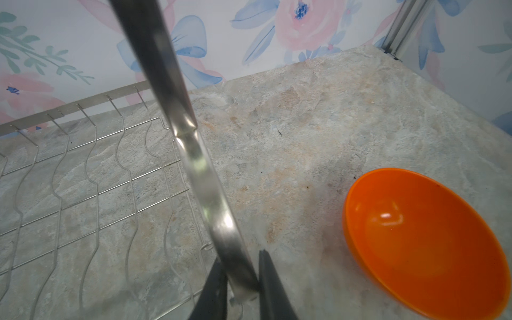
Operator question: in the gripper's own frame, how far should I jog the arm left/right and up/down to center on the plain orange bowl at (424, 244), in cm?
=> Right 16.9 centimeters and down 5.4 centimeters.
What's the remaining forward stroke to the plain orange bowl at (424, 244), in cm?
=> 5.7 centimeters.
